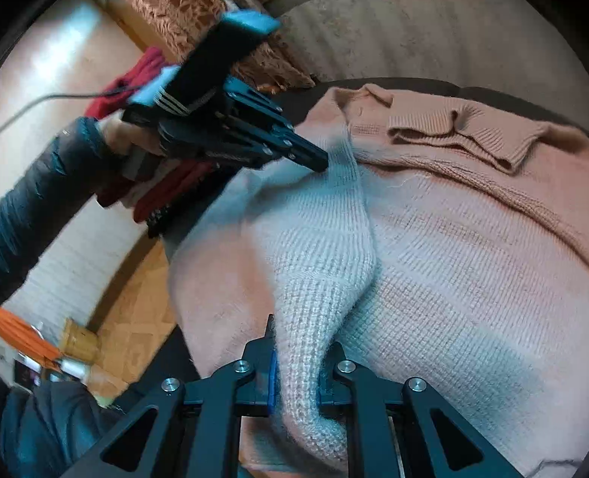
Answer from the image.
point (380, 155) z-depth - 19.7 cm
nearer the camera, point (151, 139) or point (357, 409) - point (357, 409)
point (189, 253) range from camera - 25.6 cm
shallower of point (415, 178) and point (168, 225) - point (415, 178)
